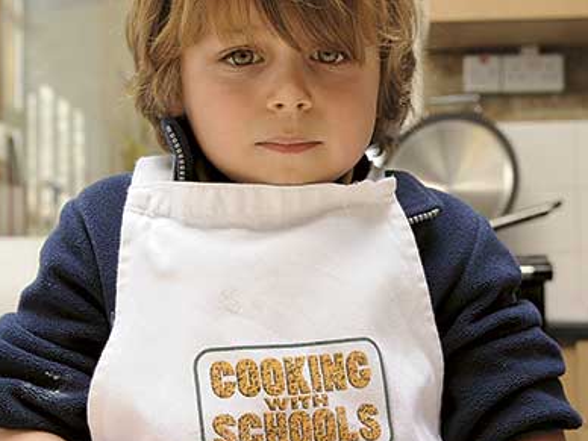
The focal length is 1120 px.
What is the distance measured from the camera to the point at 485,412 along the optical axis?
0.79 metres

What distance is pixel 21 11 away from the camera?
3316 mm

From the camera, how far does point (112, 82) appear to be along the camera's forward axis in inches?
127

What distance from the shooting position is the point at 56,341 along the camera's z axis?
81 cm

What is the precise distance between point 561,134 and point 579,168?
4.0 inches

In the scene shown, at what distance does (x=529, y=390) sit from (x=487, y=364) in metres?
0.04

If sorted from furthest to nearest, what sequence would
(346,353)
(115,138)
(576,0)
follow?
(115,138) > (576,0) > (346,353)

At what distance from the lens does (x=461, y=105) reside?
2899 mm

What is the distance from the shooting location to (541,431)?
78cm

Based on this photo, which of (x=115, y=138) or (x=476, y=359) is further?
(x=115, y=138)

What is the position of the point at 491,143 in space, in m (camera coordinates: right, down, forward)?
(0.48, -0.19, 2.74)

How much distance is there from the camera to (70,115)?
320 cm

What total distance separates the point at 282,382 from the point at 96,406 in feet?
0.43

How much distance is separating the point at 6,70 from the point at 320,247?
264cm

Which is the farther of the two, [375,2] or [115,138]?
[115,138]

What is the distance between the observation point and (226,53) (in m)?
0.79

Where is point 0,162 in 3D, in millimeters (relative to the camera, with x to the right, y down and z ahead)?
(-848, -166, 3242)

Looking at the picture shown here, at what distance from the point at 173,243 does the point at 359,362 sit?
0.17 m

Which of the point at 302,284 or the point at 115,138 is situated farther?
the point at 115,138

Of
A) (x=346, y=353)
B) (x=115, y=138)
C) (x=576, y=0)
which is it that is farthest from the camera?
(x=115, y=138)

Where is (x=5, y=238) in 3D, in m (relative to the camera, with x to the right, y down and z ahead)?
(-0.78, 0.05, 3.00)

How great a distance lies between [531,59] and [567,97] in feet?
0.45

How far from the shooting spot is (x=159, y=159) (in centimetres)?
91
